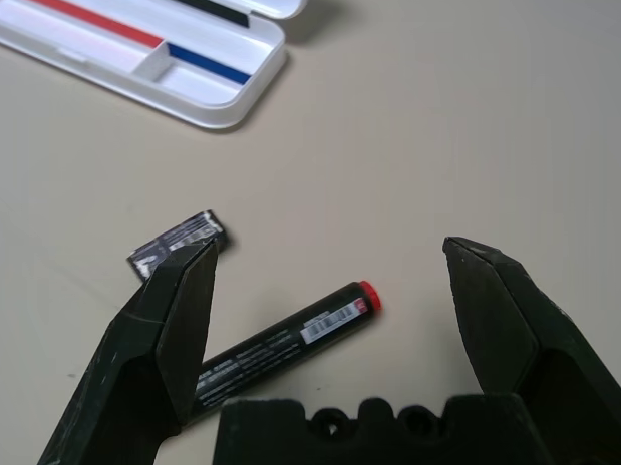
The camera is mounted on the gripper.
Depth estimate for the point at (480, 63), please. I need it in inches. 10.3 inches.
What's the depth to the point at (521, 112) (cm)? 24.5 centimetres.
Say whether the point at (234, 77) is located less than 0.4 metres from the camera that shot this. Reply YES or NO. YES.
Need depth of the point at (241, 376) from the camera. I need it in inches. 6.0 inches.
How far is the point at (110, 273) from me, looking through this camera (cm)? 17.2 centimetres.
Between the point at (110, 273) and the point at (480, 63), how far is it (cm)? 25.6 centimetres.
